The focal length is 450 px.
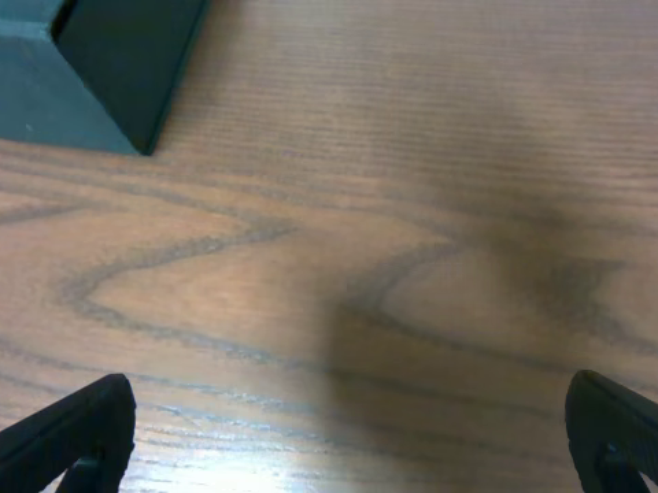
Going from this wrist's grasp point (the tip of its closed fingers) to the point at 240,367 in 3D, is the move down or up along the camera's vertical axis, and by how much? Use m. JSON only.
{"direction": "down", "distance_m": 0.019}

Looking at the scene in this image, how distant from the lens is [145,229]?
0.226 meters

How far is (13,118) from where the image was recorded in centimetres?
22.2

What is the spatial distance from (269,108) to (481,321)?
159 mm

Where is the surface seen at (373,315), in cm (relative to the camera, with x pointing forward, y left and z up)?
(20.3, -2.1, -3.2)

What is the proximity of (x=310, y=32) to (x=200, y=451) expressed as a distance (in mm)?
234

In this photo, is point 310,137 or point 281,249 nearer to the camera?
point 281,249

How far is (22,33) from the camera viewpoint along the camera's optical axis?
0.163m

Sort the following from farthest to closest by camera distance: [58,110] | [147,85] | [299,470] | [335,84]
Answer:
1. [335,84]
2. [147,85]
3. [58,110]
4. [299,470]

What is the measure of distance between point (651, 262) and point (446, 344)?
0.351 ft

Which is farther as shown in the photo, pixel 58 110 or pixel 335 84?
pixel 335 84

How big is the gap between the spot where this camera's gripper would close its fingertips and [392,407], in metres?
0.103

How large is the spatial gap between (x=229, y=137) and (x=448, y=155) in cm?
11.8

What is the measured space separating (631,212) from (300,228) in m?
0.163

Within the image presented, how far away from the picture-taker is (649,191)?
0.712 ft

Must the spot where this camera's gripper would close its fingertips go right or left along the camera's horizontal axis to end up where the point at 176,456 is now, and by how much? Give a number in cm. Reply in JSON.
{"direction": "left", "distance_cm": 6.6}

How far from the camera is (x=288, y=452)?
18.4cm

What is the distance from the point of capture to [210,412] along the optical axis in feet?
0.630

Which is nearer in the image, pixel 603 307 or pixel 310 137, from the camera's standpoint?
pixel 603 307

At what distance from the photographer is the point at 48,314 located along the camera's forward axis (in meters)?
0.212

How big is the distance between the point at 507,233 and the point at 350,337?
3.61 inches

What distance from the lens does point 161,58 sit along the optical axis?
23.9cm

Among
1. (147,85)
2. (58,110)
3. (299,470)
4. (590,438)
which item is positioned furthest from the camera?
(147,85)

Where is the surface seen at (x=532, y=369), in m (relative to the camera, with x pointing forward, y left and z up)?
(0.191, -0.089, -0.053)

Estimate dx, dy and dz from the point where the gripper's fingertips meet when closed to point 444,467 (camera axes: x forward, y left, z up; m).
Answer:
(0.084, -0.044, -0.056)

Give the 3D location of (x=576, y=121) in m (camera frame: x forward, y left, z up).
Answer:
(0.234, -0.134, 0.068)

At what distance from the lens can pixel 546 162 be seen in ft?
0.743
